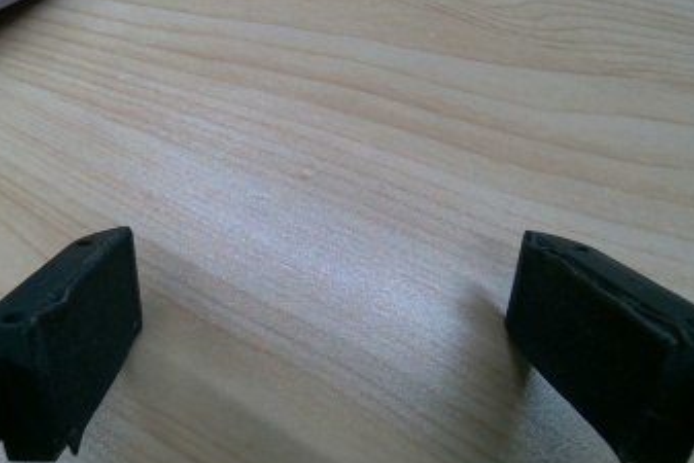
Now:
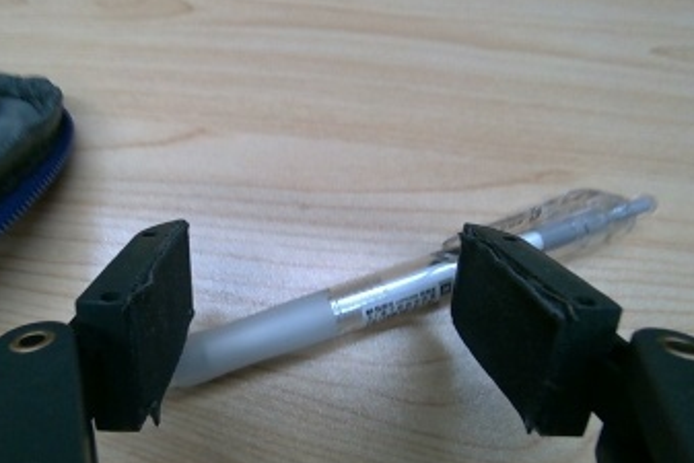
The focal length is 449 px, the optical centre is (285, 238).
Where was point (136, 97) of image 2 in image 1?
out of view
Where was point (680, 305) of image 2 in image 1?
out of view
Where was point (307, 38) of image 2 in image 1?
out of view
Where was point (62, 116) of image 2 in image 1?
out of view
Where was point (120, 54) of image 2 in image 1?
out of view
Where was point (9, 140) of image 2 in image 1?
out of view
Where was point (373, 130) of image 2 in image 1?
out of view
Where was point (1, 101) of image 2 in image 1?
out of view
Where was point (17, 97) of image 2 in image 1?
out of view
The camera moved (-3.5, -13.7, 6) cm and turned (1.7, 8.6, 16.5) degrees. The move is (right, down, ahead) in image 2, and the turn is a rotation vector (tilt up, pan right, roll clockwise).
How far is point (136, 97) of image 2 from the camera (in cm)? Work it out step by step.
Match in image 1: out of view, so can't triangulate
Depth by eye ≈ 15.2 cm
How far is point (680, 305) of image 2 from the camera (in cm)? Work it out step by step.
Match in image 1: out of view, so can't triangulate
Depth by eye ≈ 11.6 cm
